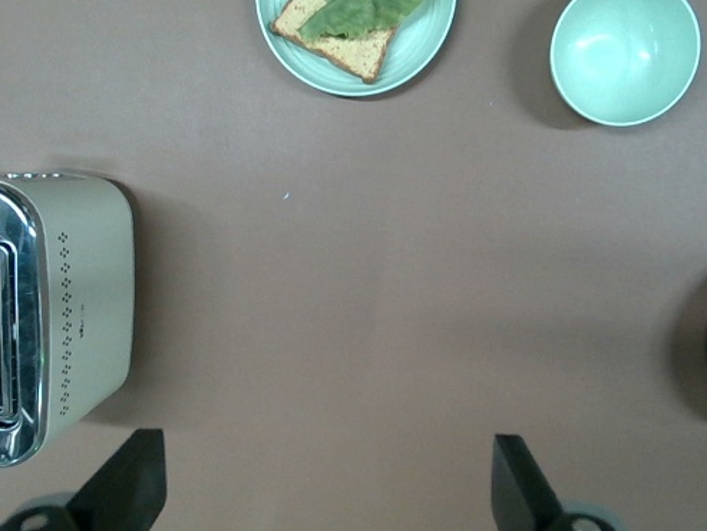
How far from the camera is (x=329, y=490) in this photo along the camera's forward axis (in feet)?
2.14

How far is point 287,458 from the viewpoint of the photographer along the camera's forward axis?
650 millimetres

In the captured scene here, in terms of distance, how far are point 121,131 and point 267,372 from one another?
30.9 centimetres

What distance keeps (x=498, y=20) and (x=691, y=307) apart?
14.33 inches

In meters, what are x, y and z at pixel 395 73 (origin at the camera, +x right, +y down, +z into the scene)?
(0.042, -0.193, 0.555)

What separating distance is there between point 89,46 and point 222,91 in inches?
5.95

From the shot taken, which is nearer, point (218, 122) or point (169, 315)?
point (218, 122)

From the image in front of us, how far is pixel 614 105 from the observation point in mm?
540

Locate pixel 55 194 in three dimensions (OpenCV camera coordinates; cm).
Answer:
(-26.0, -6.2, 48.7)

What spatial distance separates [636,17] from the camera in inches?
20.45

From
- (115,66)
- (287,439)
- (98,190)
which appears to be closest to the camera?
(98,190)

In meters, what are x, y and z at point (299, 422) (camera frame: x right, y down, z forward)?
(-0.062, 0.180, 0.641)

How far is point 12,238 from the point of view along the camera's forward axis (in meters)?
0.45

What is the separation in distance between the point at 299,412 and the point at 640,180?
0.45 meters

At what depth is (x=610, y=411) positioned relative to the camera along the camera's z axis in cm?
60.9

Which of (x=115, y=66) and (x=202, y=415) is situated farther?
(x=202, y=415)

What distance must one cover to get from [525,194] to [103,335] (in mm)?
451

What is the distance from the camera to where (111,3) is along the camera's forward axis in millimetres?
578

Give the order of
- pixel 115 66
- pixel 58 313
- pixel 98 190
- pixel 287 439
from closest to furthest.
pixel 58 313 → pixel 98 190 → pixel 115 66 → pixel 287 439

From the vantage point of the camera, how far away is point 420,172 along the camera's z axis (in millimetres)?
582

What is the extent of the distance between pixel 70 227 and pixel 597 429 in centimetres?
57.5

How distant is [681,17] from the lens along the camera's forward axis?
496 mm

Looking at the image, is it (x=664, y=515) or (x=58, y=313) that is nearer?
(x=58, y=313)
